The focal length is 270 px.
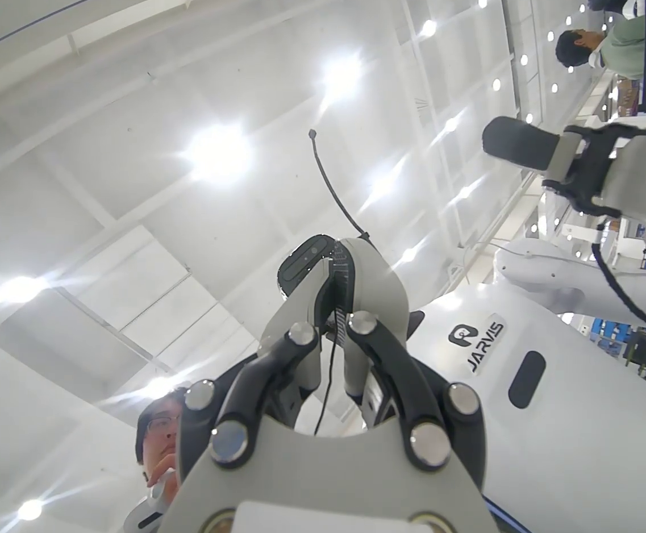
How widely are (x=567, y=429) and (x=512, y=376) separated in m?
0.070

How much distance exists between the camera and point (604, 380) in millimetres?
279

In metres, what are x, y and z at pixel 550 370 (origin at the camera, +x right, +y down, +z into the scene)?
(0.257, 0.116, 0.290)

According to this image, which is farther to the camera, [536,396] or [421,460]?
[536,396]

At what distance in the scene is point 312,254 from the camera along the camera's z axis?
50.6 centimetres

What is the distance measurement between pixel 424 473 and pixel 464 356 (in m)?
0.307

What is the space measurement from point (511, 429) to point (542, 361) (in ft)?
0.284

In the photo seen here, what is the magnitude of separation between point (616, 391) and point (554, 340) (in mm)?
79

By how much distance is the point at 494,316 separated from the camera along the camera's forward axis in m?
0.337

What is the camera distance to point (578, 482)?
0.238 meters

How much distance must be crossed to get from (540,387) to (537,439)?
0.172 ft

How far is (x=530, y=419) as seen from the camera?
269 millimetres

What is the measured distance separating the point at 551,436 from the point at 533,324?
121 millimetres

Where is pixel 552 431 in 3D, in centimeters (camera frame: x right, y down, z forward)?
(23.6, 16.9, 26.1)

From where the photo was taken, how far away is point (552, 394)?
0.277 m

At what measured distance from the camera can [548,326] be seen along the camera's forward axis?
317mm

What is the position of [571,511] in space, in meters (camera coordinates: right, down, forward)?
(0.239, 0.237, 0.232)

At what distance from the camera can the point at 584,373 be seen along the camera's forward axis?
11.24 inches

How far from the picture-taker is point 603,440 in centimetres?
25.0
